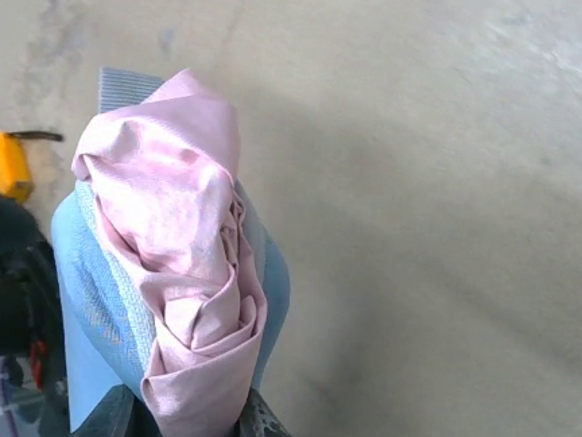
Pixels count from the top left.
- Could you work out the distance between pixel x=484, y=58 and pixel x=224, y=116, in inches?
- approx. 4.4 inches
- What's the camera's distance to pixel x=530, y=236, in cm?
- approx. 19.0 centimetres
